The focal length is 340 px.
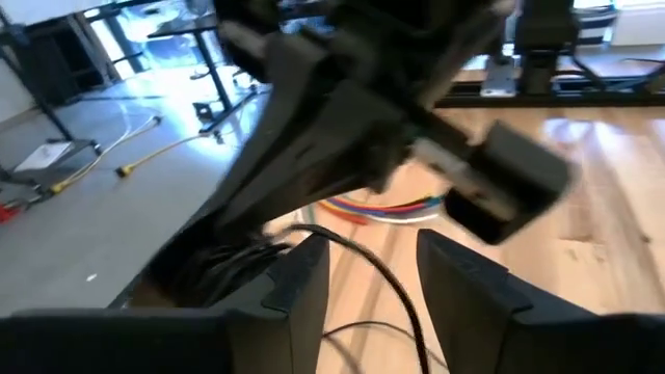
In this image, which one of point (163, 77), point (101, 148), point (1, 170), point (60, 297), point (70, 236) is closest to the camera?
point (60, 297)

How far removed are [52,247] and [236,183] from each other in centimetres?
240.3

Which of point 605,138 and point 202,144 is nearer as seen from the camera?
point 605,138

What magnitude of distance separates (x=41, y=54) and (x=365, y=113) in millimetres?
4653

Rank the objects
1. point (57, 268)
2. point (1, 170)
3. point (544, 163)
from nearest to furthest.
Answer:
point (544, 163) < point (57, 268) < point (1, 170)

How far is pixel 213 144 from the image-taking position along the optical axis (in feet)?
8.47

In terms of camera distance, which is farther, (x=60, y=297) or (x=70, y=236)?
(x=70, y=236)

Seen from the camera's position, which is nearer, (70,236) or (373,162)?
(373,162)

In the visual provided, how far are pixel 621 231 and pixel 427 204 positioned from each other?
199 millimetres

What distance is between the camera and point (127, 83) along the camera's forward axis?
4.25m

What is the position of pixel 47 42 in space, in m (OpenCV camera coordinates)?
(-2.961, -1.522, 3.420)

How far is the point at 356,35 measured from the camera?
141 millimetres

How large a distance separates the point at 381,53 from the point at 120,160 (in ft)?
10.02

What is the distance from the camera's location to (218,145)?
254.7 cm

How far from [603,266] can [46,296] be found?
213.4cm

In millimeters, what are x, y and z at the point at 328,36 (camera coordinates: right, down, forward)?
(-3, -66, 143)

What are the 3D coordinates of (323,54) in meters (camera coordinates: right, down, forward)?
(-0.005, -0.056, 0.139)

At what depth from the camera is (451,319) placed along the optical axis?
7.8cm

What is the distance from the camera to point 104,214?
81.88 inches

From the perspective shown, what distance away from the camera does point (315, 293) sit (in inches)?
3.15

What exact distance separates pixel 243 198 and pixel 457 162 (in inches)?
3.38

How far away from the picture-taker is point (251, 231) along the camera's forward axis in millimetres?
133

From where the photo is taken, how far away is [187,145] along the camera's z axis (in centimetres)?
264.2
